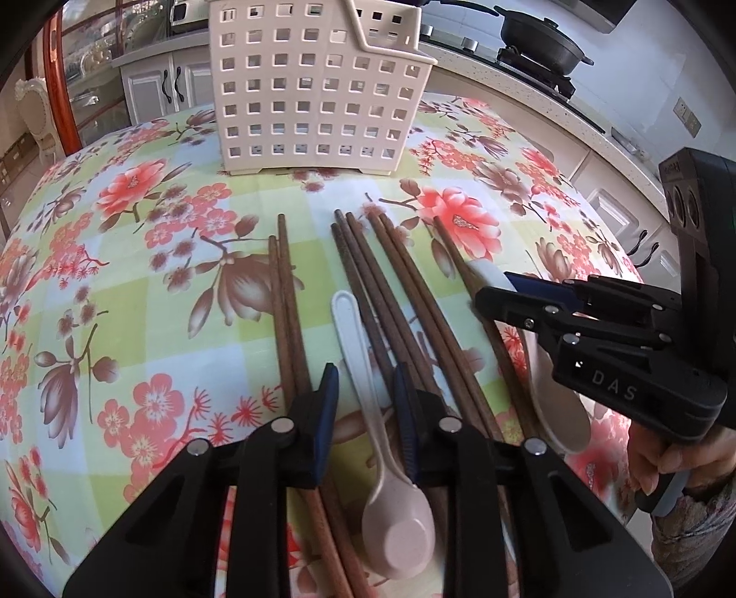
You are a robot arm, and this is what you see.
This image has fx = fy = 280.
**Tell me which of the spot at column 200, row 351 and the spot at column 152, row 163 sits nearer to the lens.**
The spot at column 200, row 351.

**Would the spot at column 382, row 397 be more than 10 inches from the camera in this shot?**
No.

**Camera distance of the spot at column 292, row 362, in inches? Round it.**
5 inches.

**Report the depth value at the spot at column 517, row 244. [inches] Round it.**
8 inches.

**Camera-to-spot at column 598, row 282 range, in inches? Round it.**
5 inches.

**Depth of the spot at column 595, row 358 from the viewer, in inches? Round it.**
3 inches.

